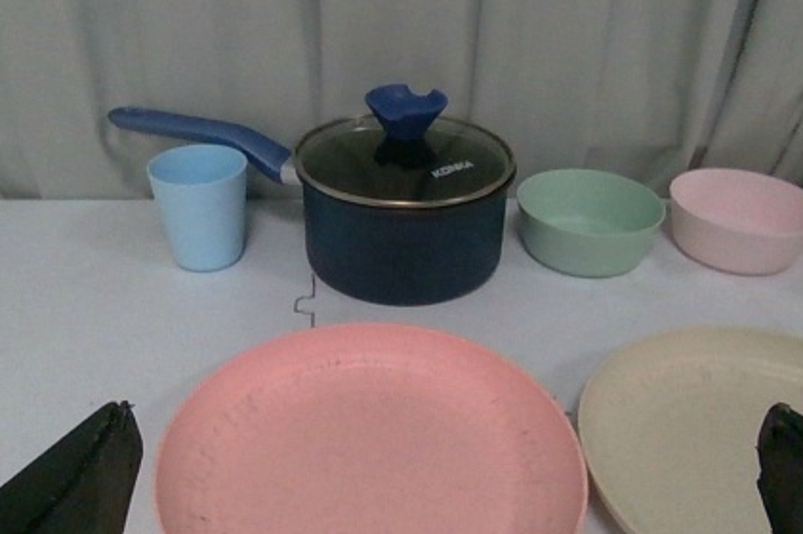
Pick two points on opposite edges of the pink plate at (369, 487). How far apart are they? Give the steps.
Physical span ≈ 21.9 cm
Edge pixels: (153, 492), (586, 492)
Span in pixels = 586 - 153 = 433 px
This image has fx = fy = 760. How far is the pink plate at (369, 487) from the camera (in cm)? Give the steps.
Distance = focal length × physical span / span in pixels = 760 × 21.9 / 433 = 38.4 cm
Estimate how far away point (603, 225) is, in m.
0.659
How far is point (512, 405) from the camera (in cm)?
45.9
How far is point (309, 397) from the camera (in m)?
0.479
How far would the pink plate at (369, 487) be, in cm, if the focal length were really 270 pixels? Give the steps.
Distance = focal length × physical span / span in pixels = 270 × 21.9 / 433 = 13.7 cm
